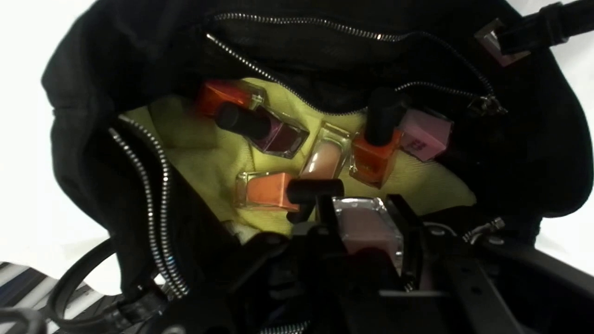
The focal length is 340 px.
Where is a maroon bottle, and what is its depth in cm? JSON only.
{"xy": [277, 135], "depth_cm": 22.7}
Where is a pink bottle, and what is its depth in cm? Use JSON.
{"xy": [425, 129], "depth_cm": 23.1}
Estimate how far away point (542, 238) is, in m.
0.300
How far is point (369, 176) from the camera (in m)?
0.242
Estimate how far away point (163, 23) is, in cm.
14.9
